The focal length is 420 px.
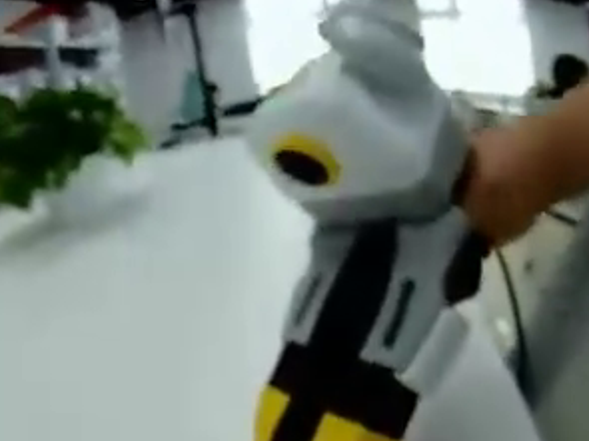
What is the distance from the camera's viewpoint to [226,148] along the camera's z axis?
1.486 meters

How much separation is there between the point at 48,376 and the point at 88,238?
39.2 centimetres

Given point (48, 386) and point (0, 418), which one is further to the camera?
point (48, 386)

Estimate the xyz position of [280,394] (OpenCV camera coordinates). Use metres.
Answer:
(-0.005, 0.075, 0.172)

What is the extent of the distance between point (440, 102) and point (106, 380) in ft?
0.939

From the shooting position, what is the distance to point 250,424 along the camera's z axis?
0.234m

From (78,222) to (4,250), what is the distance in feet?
0.508

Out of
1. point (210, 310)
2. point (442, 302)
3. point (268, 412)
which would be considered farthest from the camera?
point (210, 310)

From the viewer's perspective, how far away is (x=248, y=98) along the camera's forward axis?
16.079 ft

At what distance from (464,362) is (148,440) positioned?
226 millimetres

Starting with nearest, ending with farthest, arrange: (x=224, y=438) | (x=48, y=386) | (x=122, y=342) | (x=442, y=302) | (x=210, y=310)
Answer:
(x=442, y=302)
(x=224, y=438)
(x=48, y=386)
(x=122, y=342)
(x=210, y=310)

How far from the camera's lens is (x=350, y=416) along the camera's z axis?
0.454 ft

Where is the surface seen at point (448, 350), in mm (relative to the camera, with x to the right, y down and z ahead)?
(55, 42, 137)

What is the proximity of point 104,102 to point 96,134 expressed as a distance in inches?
2.71

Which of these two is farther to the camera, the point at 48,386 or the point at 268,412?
the point at 48,386

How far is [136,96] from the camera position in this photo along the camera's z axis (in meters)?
4.737

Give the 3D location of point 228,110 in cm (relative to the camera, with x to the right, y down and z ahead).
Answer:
(-53.9, -97.8, 362.2)

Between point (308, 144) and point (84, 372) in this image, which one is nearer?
point (308, 144)

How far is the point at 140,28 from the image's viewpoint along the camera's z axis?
15.045 feet

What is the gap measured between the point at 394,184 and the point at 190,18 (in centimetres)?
217.7

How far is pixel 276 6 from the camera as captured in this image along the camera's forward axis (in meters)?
4.649

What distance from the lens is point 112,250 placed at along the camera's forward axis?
1.861 ft

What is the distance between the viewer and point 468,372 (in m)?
0.269
